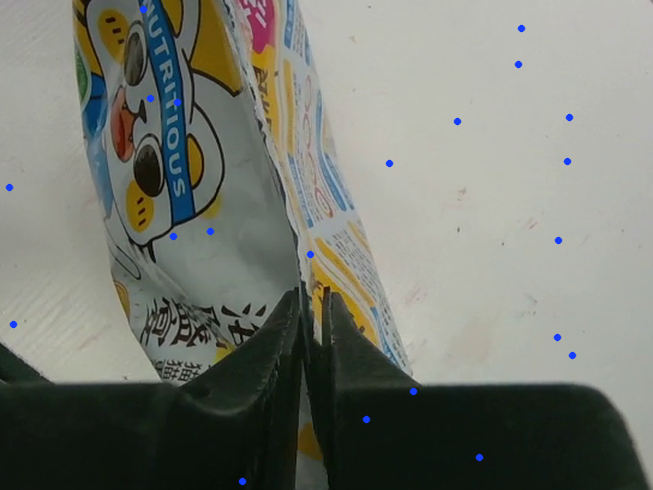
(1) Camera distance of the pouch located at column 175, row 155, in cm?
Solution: 18.6
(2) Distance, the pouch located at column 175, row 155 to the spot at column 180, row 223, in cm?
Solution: 2.7
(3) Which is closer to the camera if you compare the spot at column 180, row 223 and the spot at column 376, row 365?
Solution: spot at column 376, row 365
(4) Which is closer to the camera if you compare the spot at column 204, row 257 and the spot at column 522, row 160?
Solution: spot at column 204, row 257
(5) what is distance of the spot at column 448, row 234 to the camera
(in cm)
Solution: 45.2
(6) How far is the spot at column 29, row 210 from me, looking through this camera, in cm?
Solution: 36.8
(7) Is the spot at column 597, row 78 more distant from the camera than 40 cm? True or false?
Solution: true
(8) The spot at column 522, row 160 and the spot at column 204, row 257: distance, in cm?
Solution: 39.6
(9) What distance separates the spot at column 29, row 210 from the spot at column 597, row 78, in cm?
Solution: 57.1
